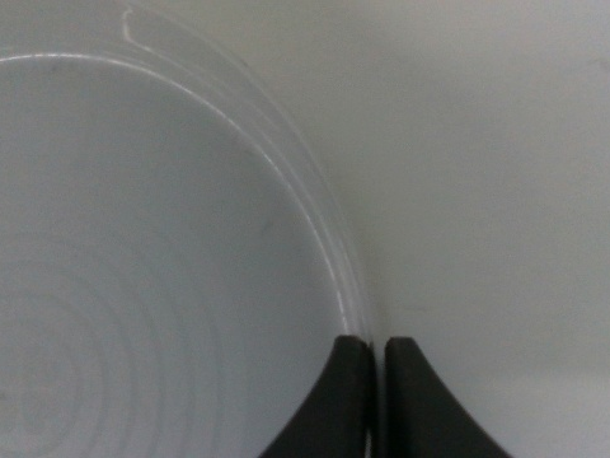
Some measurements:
Q: Estimate the camera's range to point (430, 186). [centimeters] A rough figure will do. Answer in JSON.
A: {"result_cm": 13}
Q: Estimate the camera's range to the grey bowl at (103, 255). [centimeters] A rough figure will do. Answer in JSON.
A: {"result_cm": 15}
Q: Estimate the camera's range to point (578, 344). [centimeters] A rough figure will do. Answer in JSON.
A: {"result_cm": 12}
Q: Estimate the camera's range to point (578, 71). [centimeters] A rough figure will do. Answer in JSON.
A: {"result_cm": 13}
Q: Estimate the camera's range to point (353, 112). [centimeters] A rough figure will do. Answer in JSON.
A: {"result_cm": 14}
Q: Estimate the camera's range to point (211, 303). [centimeters] A rough figure will do. Answer in JSON.
A: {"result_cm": 14}
Q: Let me know the depth of point (369, 62). [centimeters] A rough figure will do. Answer in JSON.
A: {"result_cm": 14}
